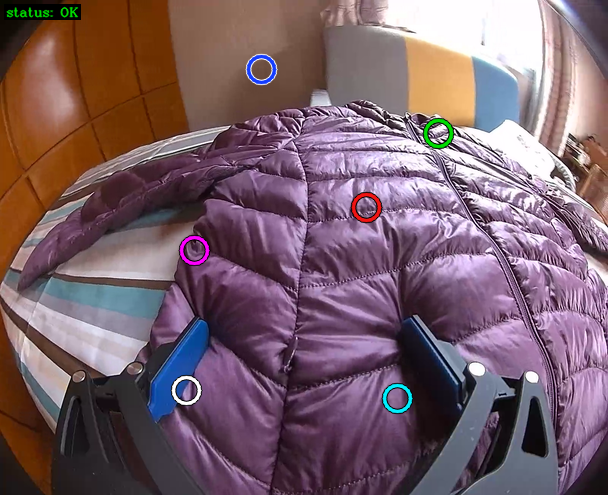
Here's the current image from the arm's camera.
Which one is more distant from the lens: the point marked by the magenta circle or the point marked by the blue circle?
Between the point marked by the magenta circle and the point marked by the blue circle, the more distant from the lens is the point marked by the blue circle.

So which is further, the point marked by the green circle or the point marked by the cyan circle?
In terms of distance to the camera, between the point marked by the green circle and the point marked by the cyan circle the larger belongs to the point marked by the green circle.

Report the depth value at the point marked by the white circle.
The camera is separated from the point marked by the white circle by 3.4 inches.

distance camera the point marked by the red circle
The point marked by the red circle sits 6.0 inches from the camera.

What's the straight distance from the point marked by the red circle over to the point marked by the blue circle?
Measured point to point, the point marked by the red circle and the point marked by the blue circle are 52.7 inches apart.

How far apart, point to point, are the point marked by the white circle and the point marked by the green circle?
The direct distance between the point marked by the white circle and the point marked by the green circle works out to 14.8 inches.

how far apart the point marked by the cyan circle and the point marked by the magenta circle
The 3D distance between the point marked by the cyan circle and the point marked by the magenta circle comes to 5.6 inches.

